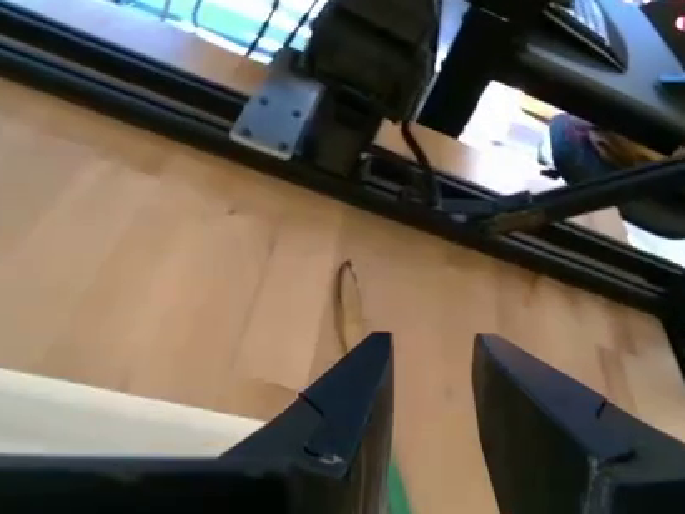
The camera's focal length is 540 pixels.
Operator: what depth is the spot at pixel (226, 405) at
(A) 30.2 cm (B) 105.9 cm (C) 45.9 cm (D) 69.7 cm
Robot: A
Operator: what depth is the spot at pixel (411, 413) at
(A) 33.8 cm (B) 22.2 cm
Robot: A
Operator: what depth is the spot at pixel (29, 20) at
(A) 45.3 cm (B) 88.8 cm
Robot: A
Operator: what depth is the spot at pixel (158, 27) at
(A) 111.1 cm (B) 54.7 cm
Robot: B
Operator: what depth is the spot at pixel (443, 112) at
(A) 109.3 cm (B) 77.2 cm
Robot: B
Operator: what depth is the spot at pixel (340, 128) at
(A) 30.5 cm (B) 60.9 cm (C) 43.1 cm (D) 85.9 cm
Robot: C
